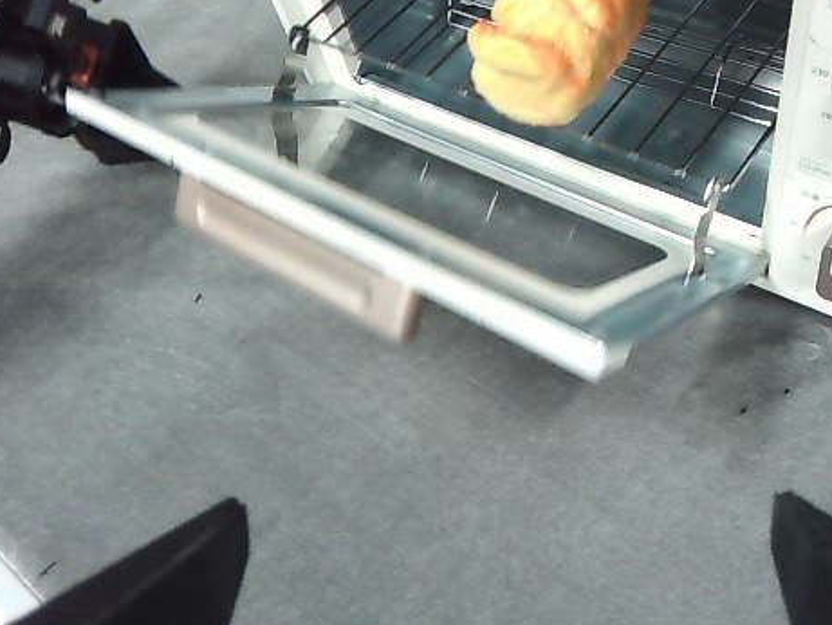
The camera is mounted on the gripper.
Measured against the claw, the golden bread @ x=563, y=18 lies right.
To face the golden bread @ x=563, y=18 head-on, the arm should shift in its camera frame up.
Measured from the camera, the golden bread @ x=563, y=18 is 35.8 centimeters away.
